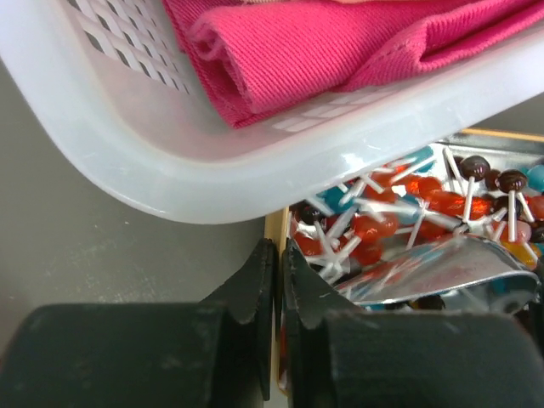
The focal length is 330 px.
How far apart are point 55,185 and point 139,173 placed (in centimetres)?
12.3

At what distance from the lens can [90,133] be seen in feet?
0.225

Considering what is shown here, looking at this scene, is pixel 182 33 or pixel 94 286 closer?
pixel 182 33

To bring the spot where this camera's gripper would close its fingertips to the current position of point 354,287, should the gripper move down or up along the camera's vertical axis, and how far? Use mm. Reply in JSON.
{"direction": "down", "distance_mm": 19}

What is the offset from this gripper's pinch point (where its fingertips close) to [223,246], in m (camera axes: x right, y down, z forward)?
(-0.030, 0.003, 0.030)

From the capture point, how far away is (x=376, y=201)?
0.161m

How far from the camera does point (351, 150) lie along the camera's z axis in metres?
0.080

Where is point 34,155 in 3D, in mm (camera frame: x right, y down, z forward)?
(-119, -24, 161)

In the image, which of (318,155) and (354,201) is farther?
(354,201)

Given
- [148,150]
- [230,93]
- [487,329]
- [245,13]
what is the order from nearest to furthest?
[487,329], [148,150], [245,13], [230,93]

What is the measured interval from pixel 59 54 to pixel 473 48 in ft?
0.342

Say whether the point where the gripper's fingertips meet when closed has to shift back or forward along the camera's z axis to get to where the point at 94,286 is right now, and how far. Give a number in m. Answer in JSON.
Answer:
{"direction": "forward", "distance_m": 0.021}

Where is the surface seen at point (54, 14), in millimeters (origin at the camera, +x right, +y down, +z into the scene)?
(-45, -39, 67)

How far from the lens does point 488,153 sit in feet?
0.565

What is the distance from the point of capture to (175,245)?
0.575 feet

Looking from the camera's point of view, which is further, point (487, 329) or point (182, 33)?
point (182, 33)

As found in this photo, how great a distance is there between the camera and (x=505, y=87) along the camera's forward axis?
3.34 inches

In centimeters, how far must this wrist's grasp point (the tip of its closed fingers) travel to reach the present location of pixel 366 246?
4.5

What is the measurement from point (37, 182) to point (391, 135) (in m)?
0.167

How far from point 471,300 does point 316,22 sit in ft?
0.439

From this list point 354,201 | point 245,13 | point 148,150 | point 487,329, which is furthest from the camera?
point 354,201

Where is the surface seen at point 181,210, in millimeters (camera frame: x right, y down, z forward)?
(-21, 1, 73)

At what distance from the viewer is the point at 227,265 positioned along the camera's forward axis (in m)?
0.181

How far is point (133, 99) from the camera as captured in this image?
8.3 cm

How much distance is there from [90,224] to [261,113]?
4.26 inches

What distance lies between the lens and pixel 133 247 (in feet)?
0.564

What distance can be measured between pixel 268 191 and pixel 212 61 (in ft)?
0.306
